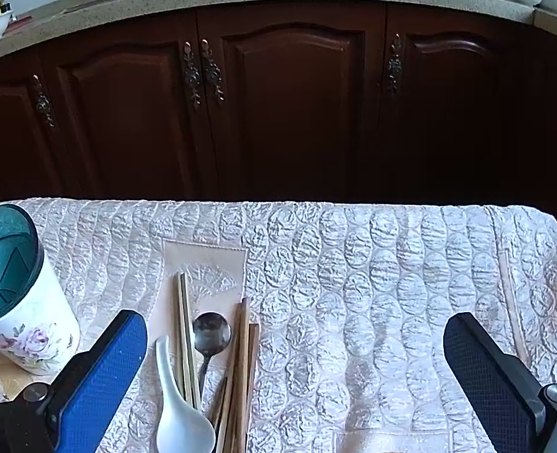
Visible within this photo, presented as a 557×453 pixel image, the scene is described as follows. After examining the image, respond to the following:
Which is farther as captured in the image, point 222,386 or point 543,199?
point 543,199

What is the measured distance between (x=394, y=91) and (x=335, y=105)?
0.14 meters

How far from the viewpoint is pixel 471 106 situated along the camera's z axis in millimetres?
772

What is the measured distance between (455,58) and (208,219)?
68.2 cm

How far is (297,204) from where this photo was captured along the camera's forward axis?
0.40 m

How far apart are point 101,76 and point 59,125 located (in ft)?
0.60

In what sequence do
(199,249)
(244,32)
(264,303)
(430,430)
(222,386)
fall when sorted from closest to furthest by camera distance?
(430,430) → (222,386) → (264,303) → (199,249) → (244,32)

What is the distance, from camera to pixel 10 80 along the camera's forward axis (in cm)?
66.1

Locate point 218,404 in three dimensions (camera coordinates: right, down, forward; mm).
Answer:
(-53, 156, 288)

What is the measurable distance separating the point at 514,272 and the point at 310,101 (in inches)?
22.68

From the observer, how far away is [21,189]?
87.3cm

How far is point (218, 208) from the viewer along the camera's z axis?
0.41 m

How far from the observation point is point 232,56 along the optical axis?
0.69 metres

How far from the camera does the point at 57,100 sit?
71.7 centimetres

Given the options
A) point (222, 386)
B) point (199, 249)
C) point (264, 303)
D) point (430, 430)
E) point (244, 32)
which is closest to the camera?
point (430, 430)

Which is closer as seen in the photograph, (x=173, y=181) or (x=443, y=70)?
(x=443, y=70)

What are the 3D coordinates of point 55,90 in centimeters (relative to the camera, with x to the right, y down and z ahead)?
(-53.5, -31.9, 69.8)

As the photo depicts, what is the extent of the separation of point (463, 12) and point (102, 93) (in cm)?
83.8

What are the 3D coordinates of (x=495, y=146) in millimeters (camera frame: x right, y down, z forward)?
(592, -215, 842)

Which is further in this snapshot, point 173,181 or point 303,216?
point 173,181

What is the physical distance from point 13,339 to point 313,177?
2.495 ft

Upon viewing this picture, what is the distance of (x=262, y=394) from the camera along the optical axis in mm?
294

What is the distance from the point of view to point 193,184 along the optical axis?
90.1 centimetres
